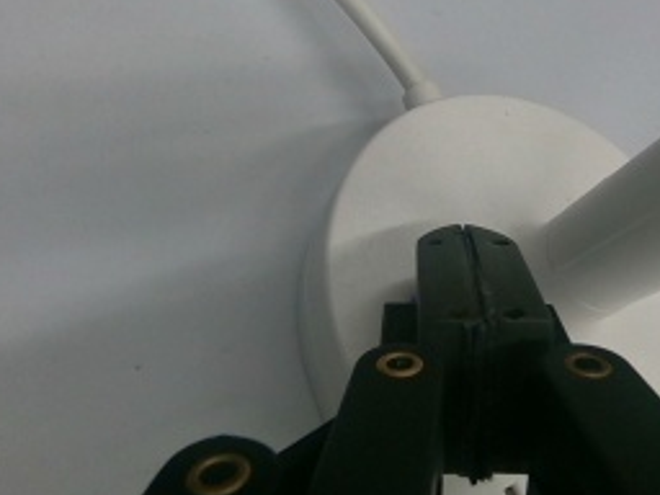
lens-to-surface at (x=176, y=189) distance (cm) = 13.8
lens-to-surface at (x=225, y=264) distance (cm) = 13.4
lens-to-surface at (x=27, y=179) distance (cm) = 13.2
